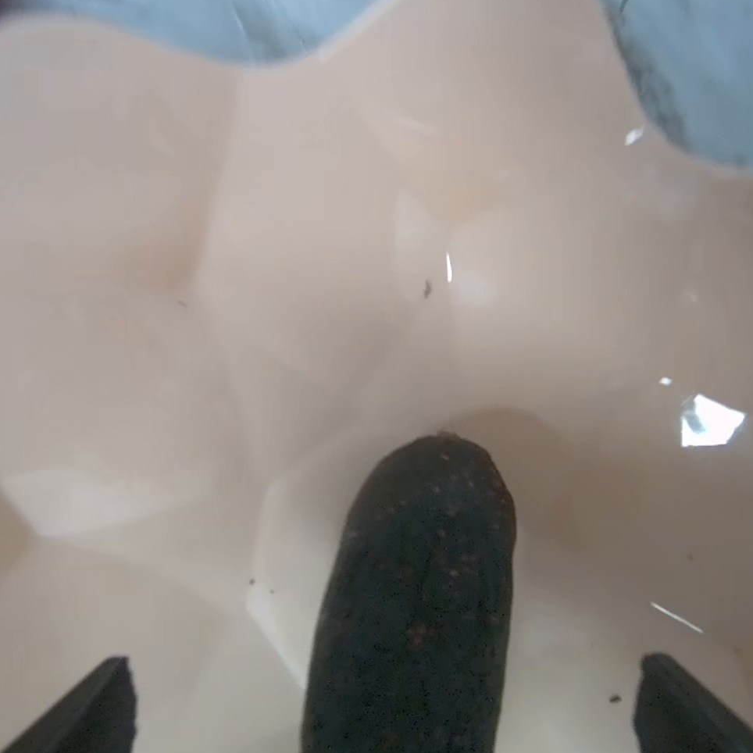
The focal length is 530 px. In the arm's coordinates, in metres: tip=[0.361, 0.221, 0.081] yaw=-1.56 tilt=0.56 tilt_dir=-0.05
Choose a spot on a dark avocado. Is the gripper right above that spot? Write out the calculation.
Dark avocado: at (412, 633)
Going straight down, the gripper lands at: (379, 650)
Offset right in the image ≈ 0.007 m
Offset up in the image ≈ 0.003 m
Image right, in the arm's axes = (cos(yaw), sin(yaw)) = (cos(-1.56), sin(-1.56)) = (0.011, -1.000)
Image up, in the arm's axes = (-sin(yaw), cos(yaw)) = (1.000, 0.011)
Move = offset right × image right + offset up × image up = 0.007 × (0.011, -1.000) + 0.003 × (1.000, 0.011) = (0.003, -0.007) m
Goal = tip + move = (0.361, 0.221) + (0.003, -0.007) = (0.364, 0.214) m
Length of the move = √(0.003² + (-0.007)²) = 0.008 m
Lined up (within 0.02 m)? 0.008 < 0.02, so yes
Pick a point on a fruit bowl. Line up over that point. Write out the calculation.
Fruit bowl: at (103, 245)
Going straight down, the gripper lands at: (379, 650)
Offset right in the image ≈ -0.059 m
Offset up in the image ≈ 0.081 m
Image right, in the arm's axes = (cos(yaw), sin(yaw)) = (cos(-1.56), sin(-1.56)) = (0.011, -1.000)
Image up, in the arm's axes = (-sin(yaw), cos(yaw)) = (1.000, 0.011)
Move = offset right × image right + offset up × image up = -0.059 × (0.011, -1.000) + 0.081 × (1.000, 0.011) = (0.080, 0.060) m
Goal = tip + move = (0.361, 0.221) + (0.080, 0.060) = (0.441, 0.281) m
Length of the move = √(0.080² + 0.060²) = 0.100 m
Lined up before the move (within 0.02 m)? 0.100 ≥ 0.02, so no
